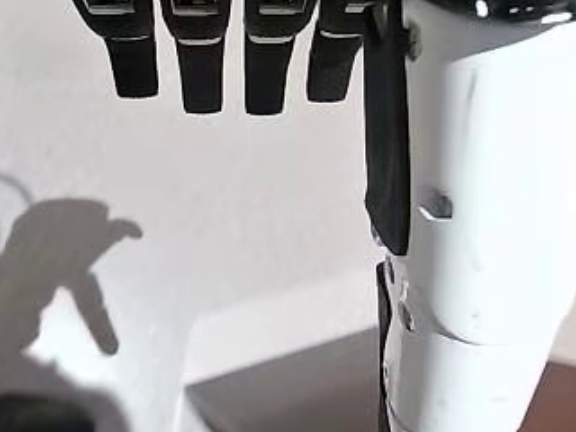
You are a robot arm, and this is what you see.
[request] distance from camera to the spot at (22, 114) (millimeters)? Number only.
[reply] 589
[request] distance from camera to the spot at (80, 395) (millimeters)? Number only.
[reply] 568
[request] distance from camera to the spot at (191, 164) (millimeters)? Number only.
[reply] 655
[request] distance from camera to the spot at (306, 276) (millimeters)? Number only.
[reply] 688
[request] distance from camera to the spot at (182, 423) (millimeters)? Number only.
[reply] 604
[request] distance from camera to the spot at (20, 258) (millimeters)? Number only.
[reply] 565
[request] What's the camera depth reading for the spot at (222, 337) (millimeters)? Number only.
[reply] 636
